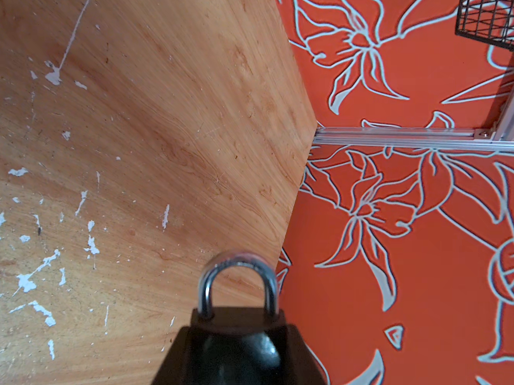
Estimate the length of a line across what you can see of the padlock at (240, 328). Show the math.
Real size ≈ 2.6 cm
Opposite edges: (190, 327), (273, 329)
Size in the image = √((273 − 190)² + (329 − 327)²) = 83 px
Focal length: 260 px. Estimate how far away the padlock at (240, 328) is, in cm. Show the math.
Distance from the camera = focal length × real size ÷ size in the image = 260 × 2.6 ÷ 83 = 8.1 cm
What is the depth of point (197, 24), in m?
0.331
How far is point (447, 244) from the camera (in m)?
0.552
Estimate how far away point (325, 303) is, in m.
0.618
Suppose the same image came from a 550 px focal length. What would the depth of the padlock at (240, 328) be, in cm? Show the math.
Distance from the camera = focal length × real size ÷ size in the image = 550 × 2.6 ÷ 83 = 17.2 cm
